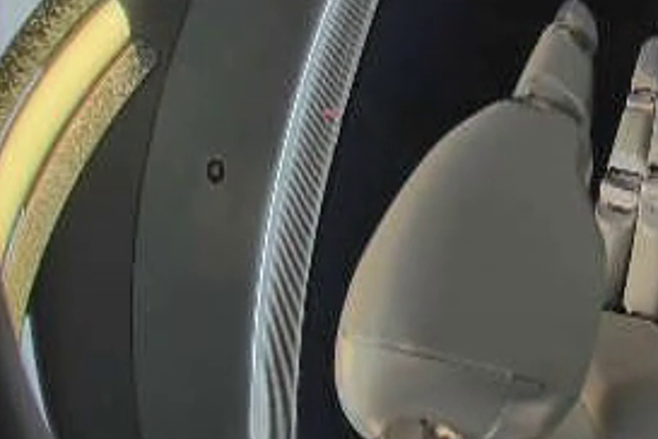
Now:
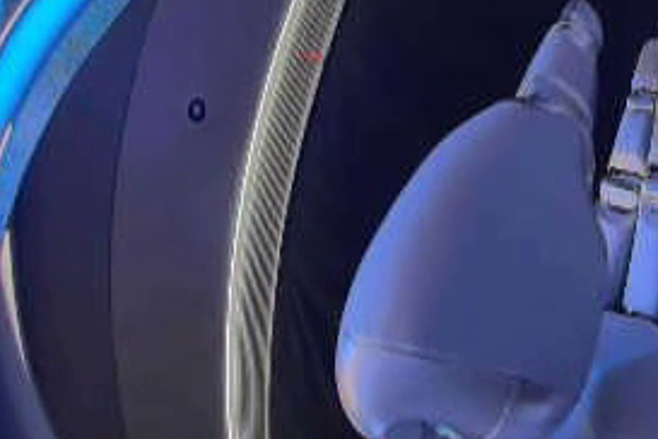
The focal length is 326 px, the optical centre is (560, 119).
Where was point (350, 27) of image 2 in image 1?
[367, 81]
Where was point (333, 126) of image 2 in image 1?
[354, 183]
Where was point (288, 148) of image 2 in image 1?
[309, 202]
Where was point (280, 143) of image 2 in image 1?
[302, 198]
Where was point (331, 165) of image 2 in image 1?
[353, 222]
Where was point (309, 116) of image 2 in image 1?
[330, 172]
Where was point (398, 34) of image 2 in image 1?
[416, 89]
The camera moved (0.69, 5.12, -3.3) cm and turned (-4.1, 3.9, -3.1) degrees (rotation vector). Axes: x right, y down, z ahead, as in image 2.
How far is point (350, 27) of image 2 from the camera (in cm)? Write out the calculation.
In image 1: (367, 81)
Lens distortion: too large to triangulate
Estimated depth ≈ 116.9 cm
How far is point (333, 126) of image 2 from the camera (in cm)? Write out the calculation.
In image 1: (354, 183)
Lens distortion: too large to triangulate
Estimated depth ≈ 104.7 cm
